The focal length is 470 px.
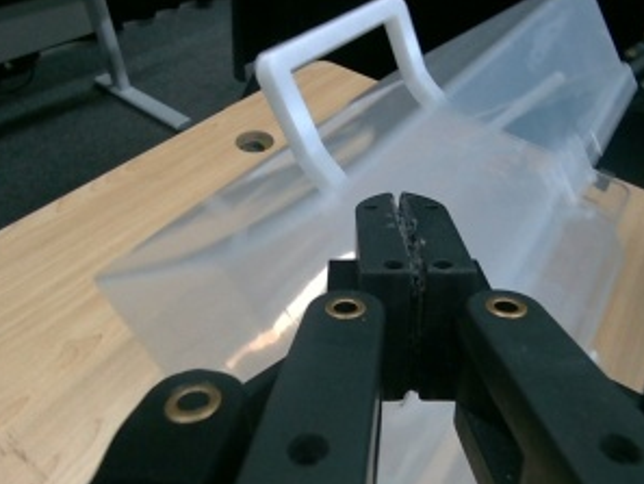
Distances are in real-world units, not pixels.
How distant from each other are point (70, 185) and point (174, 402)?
5.494 feet

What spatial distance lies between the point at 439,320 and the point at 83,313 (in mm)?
421

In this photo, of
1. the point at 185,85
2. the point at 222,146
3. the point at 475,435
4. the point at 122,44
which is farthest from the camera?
the point at 122,44

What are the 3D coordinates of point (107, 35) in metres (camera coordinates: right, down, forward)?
(-0.764, -0.738, 1.745)

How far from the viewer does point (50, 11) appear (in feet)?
5.318

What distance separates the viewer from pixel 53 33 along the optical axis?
1.661 m

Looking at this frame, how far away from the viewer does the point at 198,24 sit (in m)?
2.412

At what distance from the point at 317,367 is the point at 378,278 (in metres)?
0.025

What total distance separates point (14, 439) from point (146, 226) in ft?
0.731

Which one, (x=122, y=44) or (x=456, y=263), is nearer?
(x=456, y=263)

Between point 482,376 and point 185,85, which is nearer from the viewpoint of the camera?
point 482,376

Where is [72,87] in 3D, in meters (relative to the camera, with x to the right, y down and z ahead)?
(-0.977, -0.607, 1.934)

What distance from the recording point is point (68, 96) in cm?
189.2

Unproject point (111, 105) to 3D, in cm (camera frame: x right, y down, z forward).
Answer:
(-79.6, -52.1, 186.0)

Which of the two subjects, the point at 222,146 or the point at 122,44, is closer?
the point at 222,146

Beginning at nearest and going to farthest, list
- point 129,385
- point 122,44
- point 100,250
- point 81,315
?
1. point 129,385
2. point 81,315
3. point 100,250
4. point 122,44

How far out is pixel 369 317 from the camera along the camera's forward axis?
7.4 centimetres

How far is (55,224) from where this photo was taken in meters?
0.510

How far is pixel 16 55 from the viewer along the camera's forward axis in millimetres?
1616

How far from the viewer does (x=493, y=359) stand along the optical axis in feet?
0.214

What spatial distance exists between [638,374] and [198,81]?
1.977m

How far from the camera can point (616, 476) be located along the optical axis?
0.145 ft

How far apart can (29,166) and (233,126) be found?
1.260m
